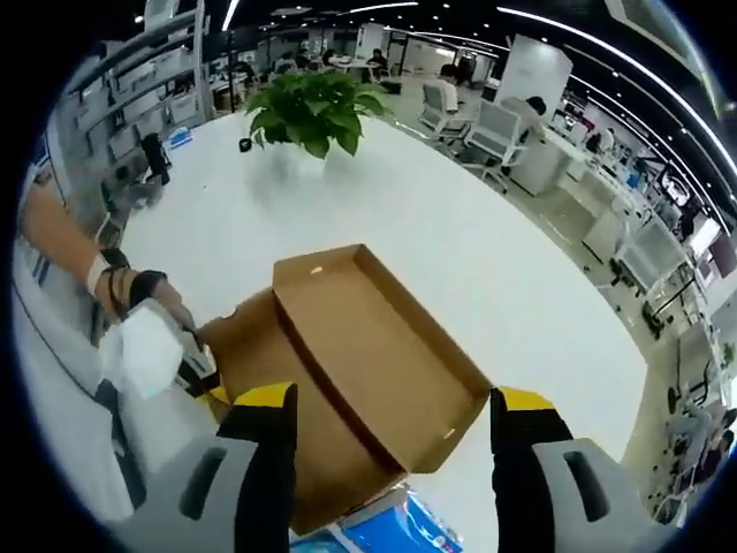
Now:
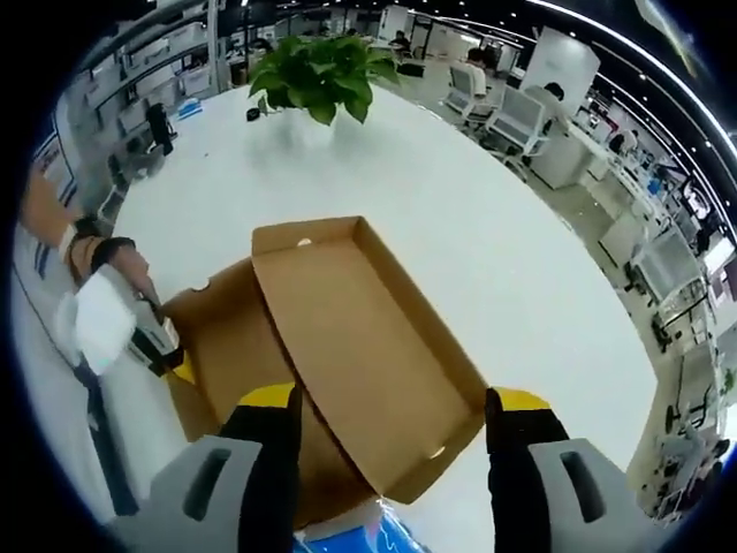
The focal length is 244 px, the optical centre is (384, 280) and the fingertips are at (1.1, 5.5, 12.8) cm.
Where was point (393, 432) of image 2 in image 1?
[411, 419]
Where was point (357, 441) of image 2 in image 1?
[385, 428]
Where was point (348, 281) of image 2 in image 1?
[357, 301]
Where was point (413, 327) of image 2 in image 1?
[416, 334]
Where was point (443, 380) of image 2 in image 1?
[447, 375]
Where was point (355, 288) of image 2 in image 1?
[363, 306]
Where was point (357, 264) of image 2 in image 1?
[363, 285]
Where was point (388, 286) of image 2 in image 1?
[391, 302]
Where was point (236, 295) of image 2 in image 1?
[262, 320]
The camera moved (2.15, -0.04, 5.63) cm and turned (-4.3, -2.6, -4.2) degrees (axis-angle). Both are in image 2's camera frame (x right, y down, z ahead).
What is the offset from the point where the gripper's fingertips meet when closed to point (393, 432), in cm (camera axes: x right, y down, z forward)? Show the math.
Match in image 1: (411, 419)
Lens distortion: large, but it mostly cancels out here
With the camera's turn undone = (411, 419) rotated by (4.3, 2.6, 4.2) degrees = (412, 398)
Disparity in y = 398 - 432 = -34 px
Pixels from centre = 398 - 280 = 118 px
Depth = (focal length * move down - pixels from centre * move ahead) / disparity = (244 * (-0.04) - 118 * 5.63) / (-34) = (-9.76 - 664.34) / (-34) = -674.1 / (-34) = 19.8 cm
Right of the camera ≈ 0.8 cm
Down from the camera ≈ 14.3 cm
Offset = (right, down, depth) - fingertips = (0.8, 14.3, 19.8) - (1.1, 5.5, 12.8) = (-0.3, 8.8, 7.0) cm
Between the fingers? no
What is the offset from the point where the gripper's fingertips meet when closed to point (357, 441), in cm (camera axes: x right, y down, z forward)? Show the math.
Match in image 1: (385, 428)
Lens distortion: too large to triangulate
Depth by eye ≈ 18.1 cm
Right of the camera ≈ -2.4 cm
Down from the camera ≈ 14.3 cm
Offset = (right, down, depth) - fingertips = (-2.4, 14.3, 18.1) - (1.1, 5.5, 12.8) = (-3.5, 8.8, 5.3) cm
Between the fingers? no
